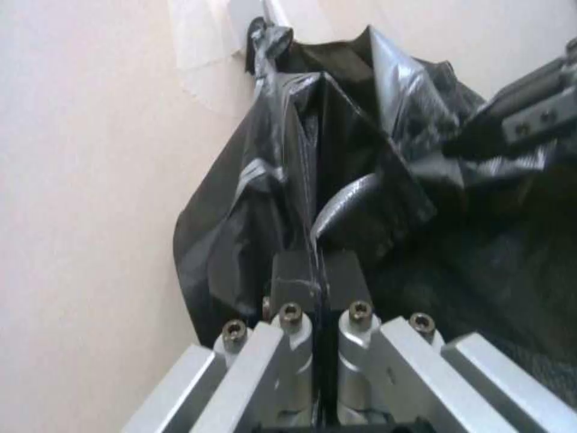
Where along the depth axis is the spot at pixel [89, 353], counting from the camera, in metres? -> Depth: 0.214 metres.
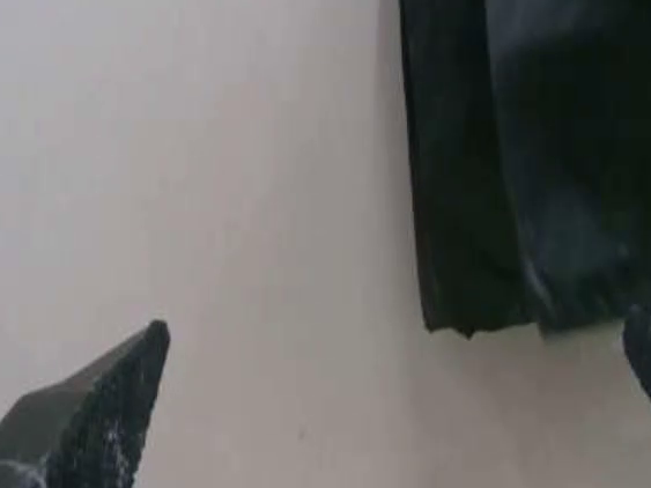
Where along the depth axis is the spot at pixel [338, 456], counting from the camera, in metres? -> Depth: 0.471 metres.
